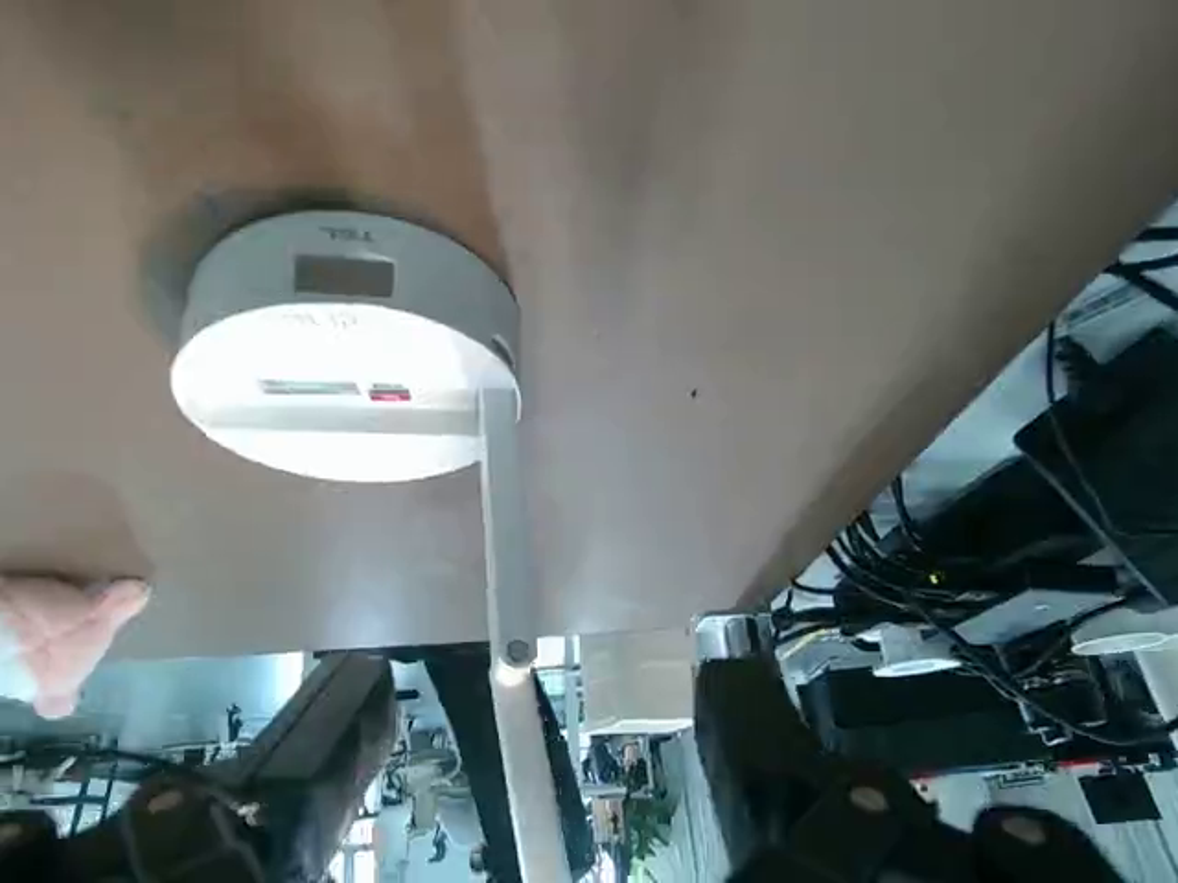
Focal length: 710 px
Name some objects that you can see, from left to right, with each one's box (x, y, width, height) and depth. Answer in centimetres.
- pink plush toy: [0, 576, 151, 141]; 43.3 cm
- white round desk lamp: [171, 212, 400, 671]; 22.2 cm
- green potted plant: [622, 793, 54, 90]; 571.4 cm

